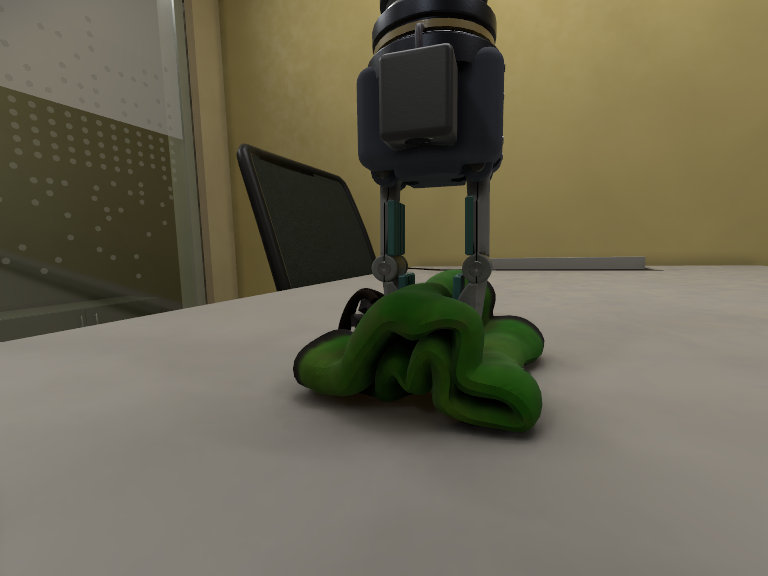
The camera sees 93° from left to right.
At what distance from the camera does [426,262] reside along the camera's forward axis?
139.7 centimetres

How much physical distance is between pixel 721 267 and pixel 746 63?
56.1 centimetres

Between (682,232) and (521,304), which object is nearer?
(521,304)

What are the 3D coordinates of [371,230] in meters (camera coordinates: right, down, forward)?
(-0.050, -0.231, 1.470)

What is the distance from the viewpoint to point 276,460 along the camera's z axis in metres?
0.130

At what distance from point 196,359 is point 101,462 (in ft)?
0.419

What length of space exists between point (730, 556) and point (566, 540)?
0.036 meters

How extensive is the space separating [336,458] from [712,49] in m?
1.475

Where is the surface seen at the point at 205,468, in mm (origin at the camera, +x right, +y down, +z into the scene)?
(-62, 62, 126)

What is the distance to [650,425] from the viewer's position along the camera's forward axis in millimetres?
148

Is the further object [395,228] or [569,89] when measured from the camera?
[569,89]

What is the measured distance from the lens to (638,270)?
0.927m

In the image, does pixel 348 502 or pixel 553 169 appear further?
pixel 553 169

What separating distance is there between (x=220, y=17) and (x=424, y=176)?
2.001 m

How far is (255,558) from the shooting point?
0.292 feet

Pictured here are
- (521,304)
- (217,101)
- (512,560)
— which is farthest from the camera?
(217,101)

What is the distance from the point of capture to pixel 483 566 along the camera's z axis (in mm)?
85

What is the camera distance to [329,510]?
105 millimetres

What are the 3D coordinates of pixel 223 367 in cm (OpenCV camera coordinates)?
(-10.4, 5.1, 23.6)

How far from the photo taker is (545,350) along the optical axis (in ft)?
0.841

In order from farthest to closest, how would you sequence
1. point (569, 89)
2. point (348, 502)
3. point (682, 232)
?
point (569, 89)
point (682, 232)
point (348, 502)

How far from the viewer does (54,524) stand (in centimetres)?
10.2

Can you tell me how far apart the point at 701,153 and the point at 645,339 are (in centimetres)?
113.4
